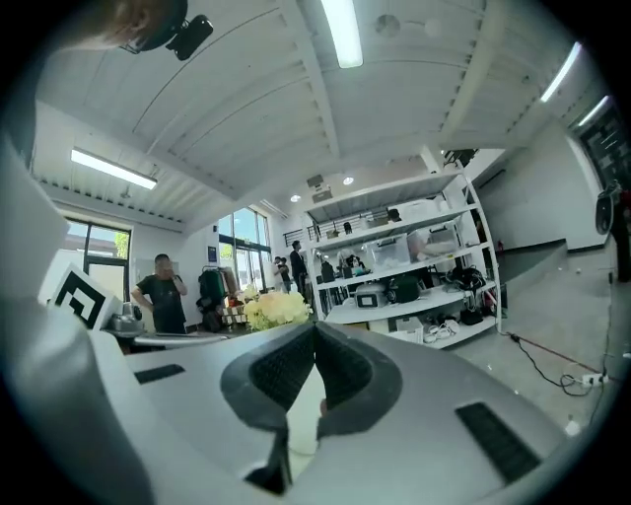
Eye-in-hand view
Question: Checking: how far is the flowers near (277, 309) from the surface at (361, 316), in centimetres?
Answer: 129 centimetres

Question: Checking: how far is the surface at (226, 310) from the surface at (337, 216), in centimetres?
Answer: 289 centimetres

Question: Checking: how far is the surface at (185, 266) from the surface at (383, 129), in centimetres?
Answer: 464 centimetres

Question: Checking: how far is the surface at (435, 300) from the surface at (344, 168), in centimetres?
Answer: 206 centimetres

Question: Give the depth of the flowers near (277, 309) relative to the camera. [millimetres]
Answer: 253 millimetres

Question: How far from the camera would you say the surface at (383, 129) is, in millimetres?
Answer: 1673 millimetres

